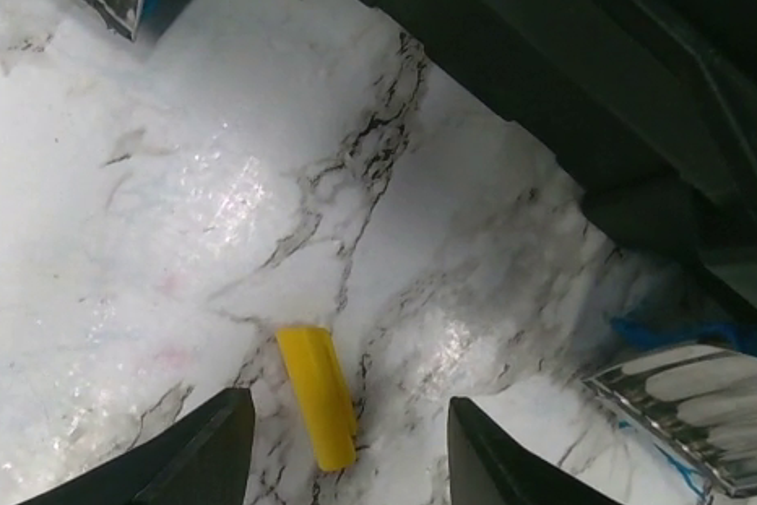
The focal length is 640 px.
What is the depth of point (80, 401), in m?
0.17
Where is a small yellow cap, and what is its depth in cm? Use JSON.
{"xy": [309, 356], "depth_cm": 17.5}
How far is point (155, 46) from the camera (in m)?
0.17
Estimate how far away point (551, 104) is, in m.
0.16
